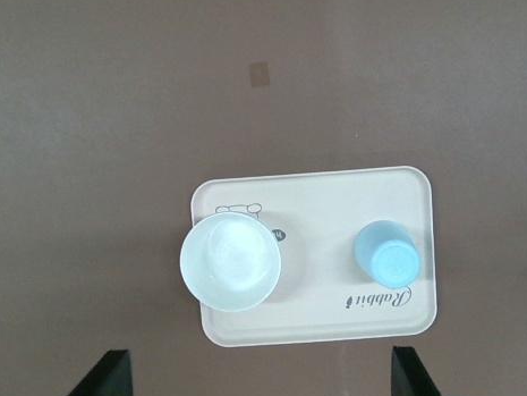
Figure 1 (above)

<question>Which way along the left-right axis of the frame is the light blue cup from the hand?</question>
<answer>right</answer>
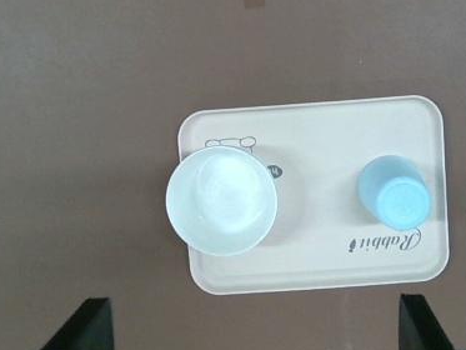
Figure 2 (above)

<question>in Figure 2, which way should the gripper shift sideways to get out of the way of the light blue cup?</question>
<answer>left</answer>
